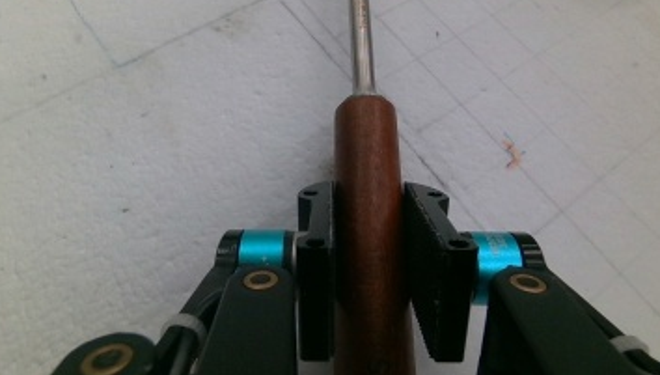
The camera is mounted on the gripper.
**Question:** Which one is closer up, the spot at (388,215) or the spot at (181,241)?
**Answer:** the spot at (388,215)

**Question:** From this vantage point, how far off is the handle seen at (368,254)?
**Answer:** 8.9cm

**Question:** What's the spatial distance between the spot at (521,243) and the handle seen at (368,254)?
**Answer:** 3.1cm

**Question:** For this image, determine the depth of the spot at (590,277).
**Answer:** 12.0cm

